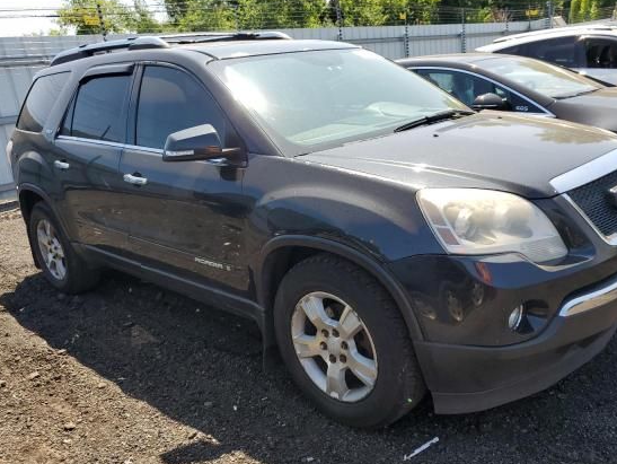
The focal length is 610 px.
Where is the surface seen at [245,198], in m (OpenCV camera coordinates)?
(-0.32, -0.17, 3.08)

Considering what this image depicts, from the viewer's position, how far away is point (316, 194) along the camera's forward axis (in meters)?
2.78

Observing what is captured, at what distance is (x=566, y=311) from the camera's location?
2.40 m

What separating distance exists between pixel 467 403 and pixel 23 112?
4.54m

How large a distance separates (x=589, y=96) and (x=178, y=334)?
4.40 m

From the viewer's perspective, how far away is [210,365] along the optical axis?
3706 mm

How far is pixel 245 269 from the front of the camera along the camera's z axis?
3202mm

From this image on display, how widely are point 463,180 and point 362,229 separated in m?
0.47

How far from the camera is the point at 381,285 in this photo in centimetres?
260

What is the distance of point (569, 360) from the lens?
2558 mm

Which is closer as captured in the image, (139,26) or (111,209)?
(111,209)

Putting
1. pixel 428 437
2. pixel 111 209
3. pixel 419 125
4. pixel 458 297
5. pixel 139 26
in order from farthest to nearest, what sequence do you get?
pixel 139 26 → pixel 111 209 → pixel 419 125 → pixel 428 437 → pixel 458 297

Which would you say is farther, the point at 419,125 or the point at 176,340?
the point at 176,340

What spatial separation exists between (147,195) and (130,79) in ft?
2.79

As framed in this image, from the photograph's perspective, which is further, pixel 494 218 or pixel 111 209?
pixel 111 209

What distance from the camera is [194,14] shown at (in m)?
34.5

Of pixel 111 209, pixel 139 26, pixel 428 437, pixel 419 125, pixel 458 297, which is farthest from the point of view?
pixel 139 26

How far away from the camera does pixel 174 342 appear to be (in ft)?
13.4

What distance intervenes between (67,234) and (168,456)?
2.42m

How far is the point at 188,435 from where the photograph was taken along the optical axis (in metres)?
3.06

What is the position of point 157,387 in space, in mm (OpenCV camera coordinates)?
(-875, 902, 3551)

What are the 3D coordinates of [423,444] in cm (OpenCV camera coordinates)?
(52, 97, 277)

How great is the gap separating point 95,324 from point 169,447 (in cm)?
186
